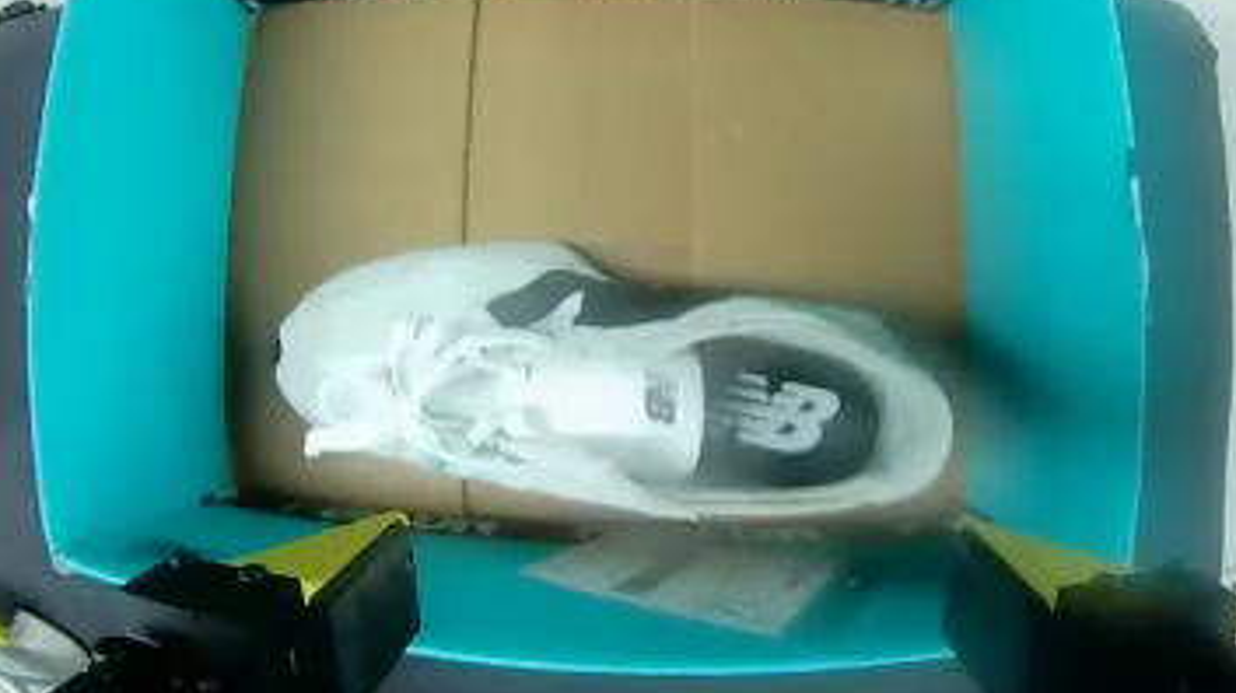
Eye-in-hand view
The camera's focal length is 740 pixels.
Q: Which is horizontally closer to the image's right edge, the shoebox at pixel (726, 47) or the shoe at pixel (491, 362)?
A: the shoebox
Q: To pan the camera from the shoe at pixel (491, 362) toward the shoebox at pixel (726, 47), which way should it not turn, left or right?
A: left
